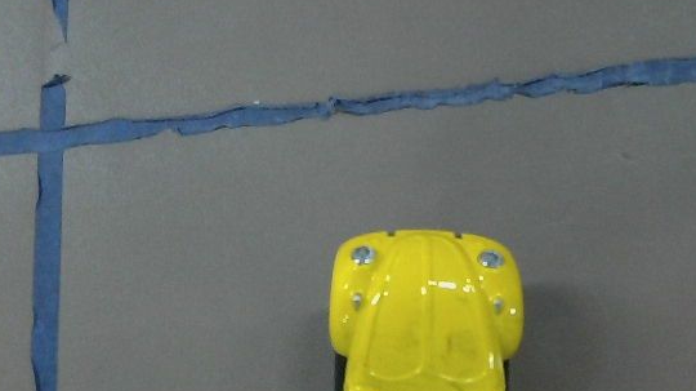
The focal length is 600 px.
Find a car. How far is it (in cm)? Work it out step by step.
Pixel: (427, 301)
Endpoints: (330, 334), (521, 334)
Size in pixels = 521 - 330 = 191 px
Real size ~ 4.5 cm
Distance from the camera = focal length * real size / size in pixels = 600 * 4.5 / 191 = 14.1 cm
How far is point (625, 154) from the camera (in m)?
0.202
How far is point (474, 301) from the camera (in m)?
0.135
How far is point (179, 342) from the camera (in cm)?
20.5
